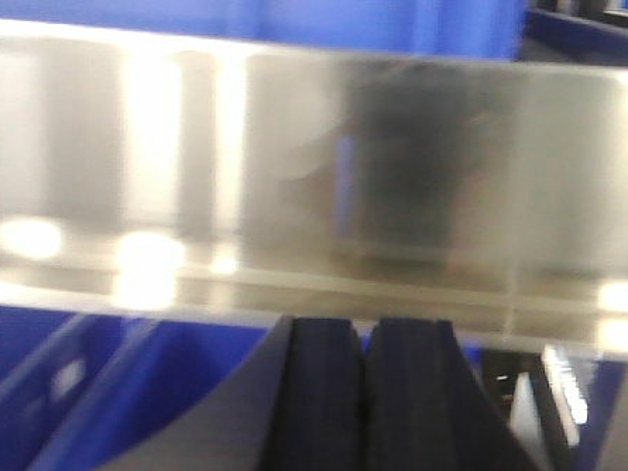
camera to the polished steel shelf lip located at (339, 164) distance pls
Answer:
Roughly 22.0cm from the viewpoint.
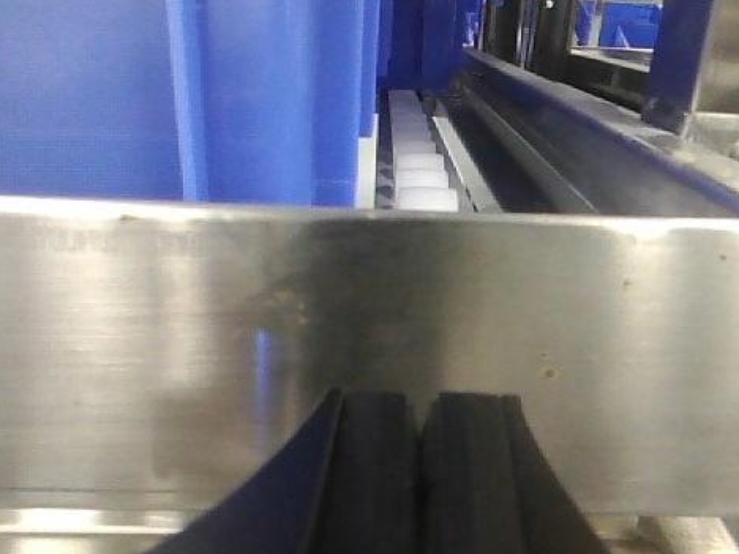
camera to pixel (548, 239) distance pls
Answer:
Roughly 15.1cm from the viewpoint.
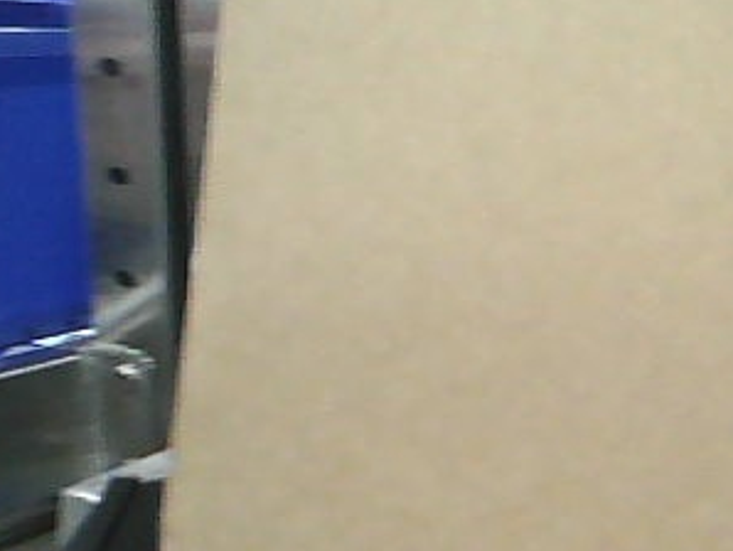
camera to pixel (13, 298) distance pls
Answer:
Roughly 71.4cm from the viewpoint.
